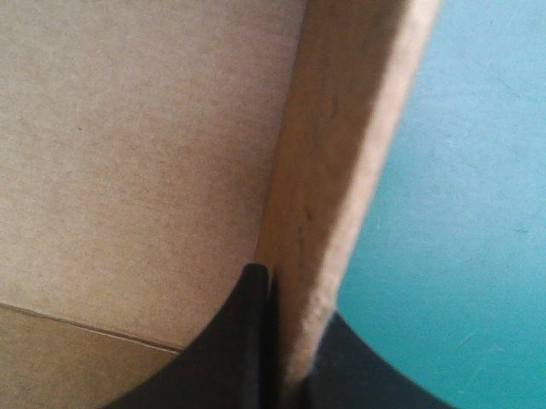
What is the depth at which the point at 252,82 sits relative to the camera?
154 millimetres

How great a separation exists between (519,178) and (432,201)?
3.2 cm

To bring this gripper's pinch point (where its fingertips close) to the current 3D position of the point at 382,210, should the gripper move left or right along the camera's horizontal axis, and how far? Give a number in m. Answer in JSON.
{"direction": "right", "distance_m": 0.043}

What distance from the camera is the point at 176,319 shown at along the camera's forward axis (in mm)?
181

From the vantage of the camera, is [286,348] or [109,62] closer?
[286,348]

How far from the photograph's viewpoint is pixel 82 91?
6.28 inches

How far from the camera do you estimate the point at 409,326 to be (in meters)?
0.182

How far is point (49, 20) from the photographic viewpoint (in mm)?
153

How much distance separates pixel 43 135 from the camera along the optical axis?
0.543ft

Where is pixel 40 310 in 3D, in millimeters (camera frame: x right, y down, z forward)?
(-96, 53, 177)

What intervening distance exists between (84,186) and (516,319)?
186 millimetres

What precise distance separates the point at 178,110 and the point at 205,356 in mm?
105

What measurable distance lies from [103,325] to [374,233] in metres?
0.122

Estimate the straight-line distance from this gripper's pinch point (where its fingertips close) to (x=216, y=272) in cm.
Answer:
5.8

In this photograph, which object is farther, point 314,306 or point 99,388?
point 99,388

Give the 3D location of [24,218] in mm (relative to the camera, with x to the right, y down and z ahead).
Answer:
(-102, 14, 176)

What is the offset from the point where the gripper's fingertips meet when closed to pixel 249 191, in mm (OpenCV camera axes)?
(-10, -30, 43)

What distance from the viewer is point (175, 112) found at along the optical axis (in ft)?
0.522

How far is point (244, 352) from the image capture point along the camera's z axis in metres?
0.076

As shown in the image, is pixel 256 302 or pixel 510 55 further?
pixel 510 55

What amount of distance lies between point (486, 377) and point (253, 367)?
160mm

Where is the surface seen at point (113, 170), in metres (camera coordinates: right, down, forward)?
(-0.063, -0.005, 0.167)

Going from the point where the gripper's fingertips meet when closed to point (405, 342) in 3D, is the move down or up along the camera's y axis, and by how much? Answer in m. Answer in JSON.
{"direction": "down", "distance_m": 0.036}

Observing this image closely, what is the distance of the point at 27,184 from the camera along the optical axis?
0.172 meters
